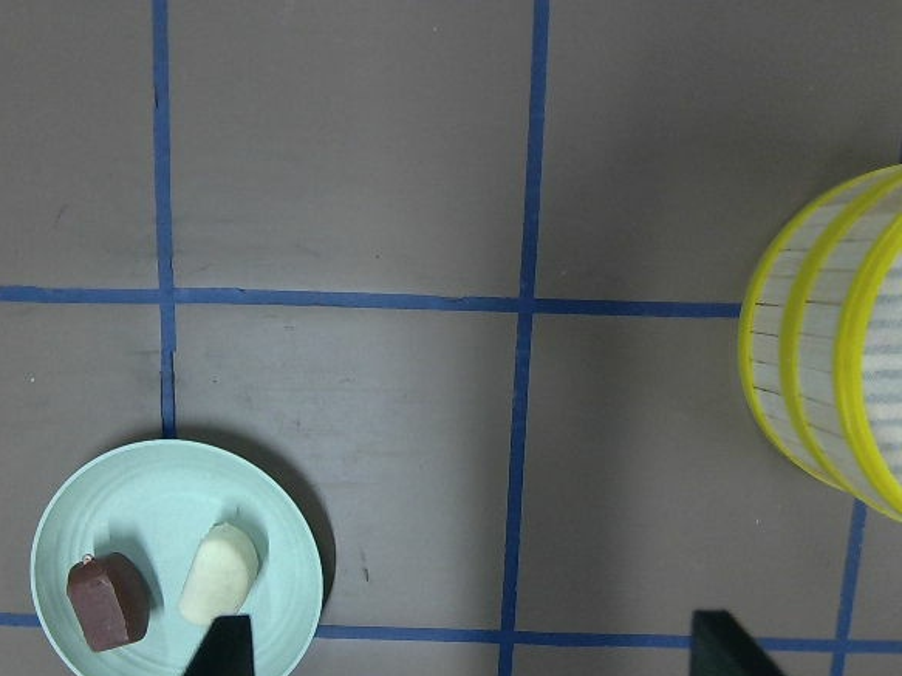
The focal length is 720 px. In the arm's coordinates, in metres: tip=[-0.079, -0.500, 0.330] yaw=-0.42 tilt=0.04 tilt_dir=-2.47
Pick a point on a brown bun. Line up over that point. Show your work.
Brown bun: pixel (107, 600)
Spot straight below the gripper: (439, 388)
Offset right in the image ≈ -0.217 m
Offset up in the image ≈ -0.131 m
Image right, in the arm's axes = (cos(yaw), sin(yaw)) = (cos(-0.42), sin(-0.42)) = (0.913, -0.408)
Image up, in the arm's axes = (-sin(yaw), cos(yaw)) = (0.408, 0.913)
Move = offset right · image right + offset up · image up = -0.217 · (0.913, -0.408) + (-0.131) · (0.408, 0.913) = (-0.252, -0.031) m
Goal = tip + move = (-0.079, -0.500) + (-0.252, -0.031) = (-0.331, -0.531) m
Length of the move = √((-0.252)² + (-0.031)²) = 0.254 m
Lined up before moving (within 0.02 m)? 0.254 ≥ 0.02, so no
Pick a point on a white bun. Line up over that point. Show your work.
White bun: pixel (218, 571)
Spot straight below the gripper: (439, 388)
Offset right in the image ≈ -0.145 m
Offset up in the image ≈ -0.113 m
Image right, in the arm's axes = (cos(yaw), sin(yaw)) = (cos(-0.42), sin(-0.42)) = (0.913, -0.408)
Image up, in the arm's axes = (-sin(yaw), cos(yaw)) = (0.408, 0.913)
Move = offset right · image right + offset up · image up = -0.145 · (0.913, -0.408) + (-0.113) · (0.408, 0.913) = (-0.178, -0.044) m
Goal = tip + move = (-0.079, -0.500) + (-0.178, -0.044) = (-0.257, -0.544) m
Length of the move = √((-0.178)² + (-0.044)²) = 0.183 m
Lined up before moving (within 0.02 m)? 0.183 ≥ 0.02, so no
